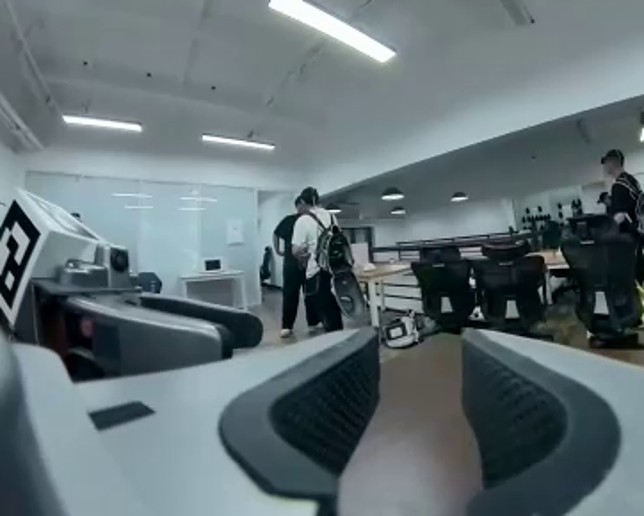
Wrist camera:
### The spot at (203, 269) — depth? Give it in metres.
About 4.94 metres from the camera.

### Estimate the camera's range to the spot at (564, 301). Give it in metres.
2.64 metres from the camera.

### What's the straight distance from the spot at (392, 66) over to the spot at (203, 269)? Give it in metres.
Around 4.52 metres, point to point.

### Between the spot at (346, 70) and the spot at (274, 162), which is nearer the lens?
The closer one is the spot at (346, 70).

### Based on this photo, what's the distance between the spot at (219, 178) and the spot at (394, 146)? Give it in metres.
Around 3.51 metres, point to point.

### The spot at (219, 178) or the spot at (394, 146): which one is nearer the camera?
The spot at (394, 146) is nearer the lens.

### Find the distance between the spot at (346, 70) and the spot at (274, 162). Give it in metres.
2.85 metres or so.

### the depth at the spot at (392, 66)? Give it in metres.
3.10 metres, roughly.

